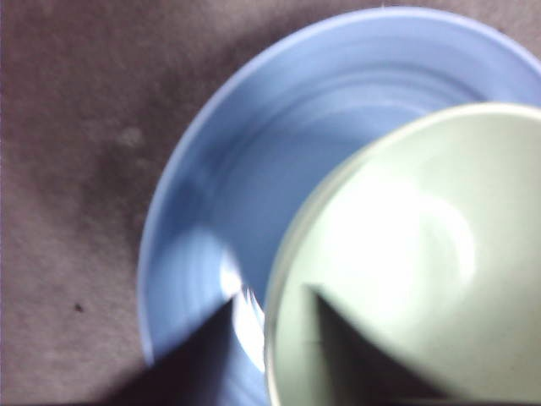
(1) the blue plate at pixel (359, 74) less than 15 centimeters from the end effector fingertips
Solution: Yep.
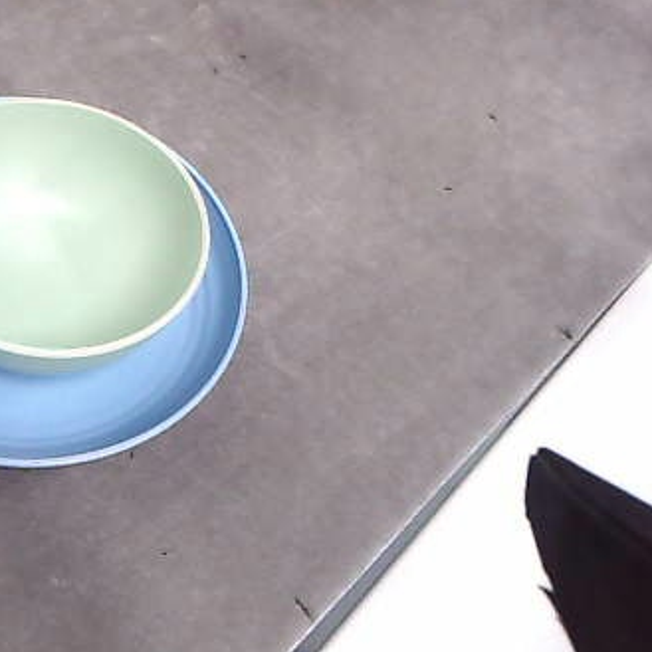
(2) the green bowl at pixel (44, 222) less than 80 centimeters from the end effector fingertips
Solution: Yep.
